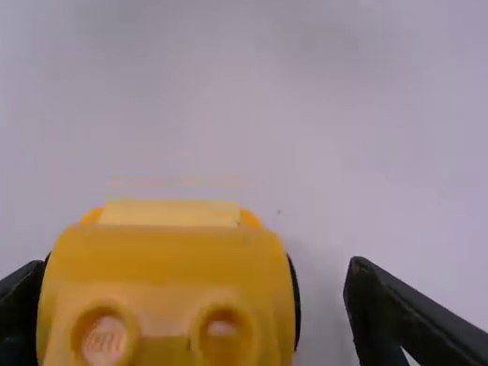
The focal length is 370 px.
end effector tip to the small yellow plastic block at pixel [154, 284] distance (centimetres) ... 3.5
